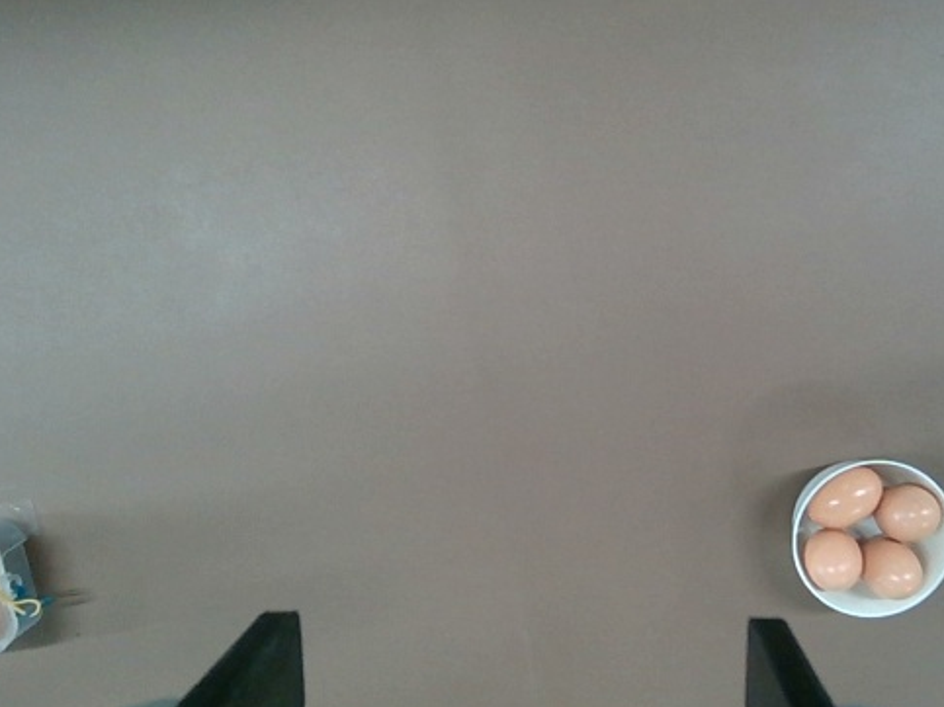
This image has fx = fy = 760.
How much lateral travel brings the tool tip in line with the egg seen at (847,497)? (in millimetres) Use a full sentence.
The TCP must translate sideways to align with the egg seen at (847,497), by 207 millimetres right.
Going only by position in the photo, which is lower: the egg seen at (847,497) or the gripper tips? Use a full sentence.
In the photo, the gripper tips appear lower than the egg seen at (847,497).
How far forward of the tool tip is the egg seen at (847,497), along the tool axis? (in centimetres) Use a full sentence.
Projected onto the approach axis, the distance from the fingertips to the egg seen at (847,497) comes to 37.4 centimetres.
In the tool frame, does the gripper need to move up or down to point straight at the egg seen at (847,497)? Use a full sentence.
In gripper coordinates, the vertical direction toward the egg seen at (847,497) is down.
